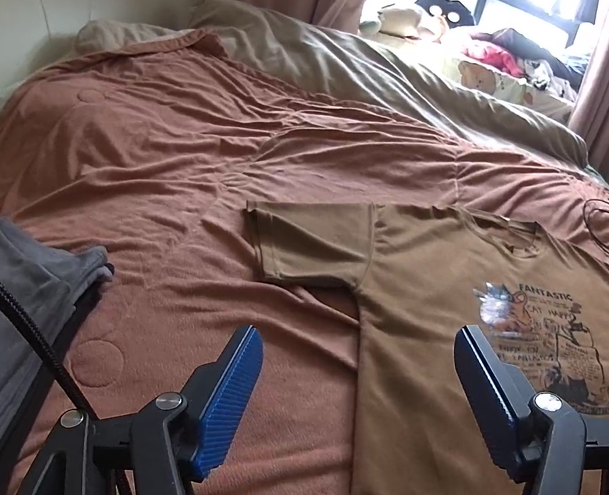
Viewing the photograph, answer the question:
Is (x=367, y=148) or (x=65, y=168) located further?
(x=367, y=148)

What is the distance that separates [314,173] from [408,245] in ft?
0.759

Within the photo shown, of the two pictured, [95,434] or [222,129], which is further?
[222,129]

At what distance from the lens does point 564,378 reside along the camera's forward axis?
32.1cm

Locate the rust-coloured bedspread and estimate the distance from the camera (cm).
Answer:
(149, 157), 54.3 cm

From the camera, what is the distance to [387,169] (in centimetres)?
67.4

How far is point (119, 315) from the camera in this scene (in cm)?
33.0

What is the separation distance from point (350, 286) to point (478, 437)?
0.216 meters

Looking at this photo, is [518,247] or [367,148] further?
[367,148]

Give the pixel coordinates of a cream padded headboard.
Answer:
(33, 25)

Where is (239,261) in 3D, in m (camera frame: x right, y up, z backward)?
(-0.079, -0.016, -0.424)

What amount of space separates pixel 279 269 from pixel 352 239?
131 mm

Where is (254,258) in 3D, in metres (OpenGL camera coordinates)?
(-0.060, -0.013, -0.428)

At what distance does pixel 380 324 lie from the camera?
1.205ft

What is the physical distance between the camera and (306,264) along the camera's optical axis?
43.7cm

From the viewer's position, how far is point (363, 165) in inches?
26.54

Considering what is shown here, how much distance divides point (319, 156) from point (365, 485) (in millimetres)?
567

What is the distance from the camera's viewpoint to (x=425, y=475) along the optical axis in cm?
23.7

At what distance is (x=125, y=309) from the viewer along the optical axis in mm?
338
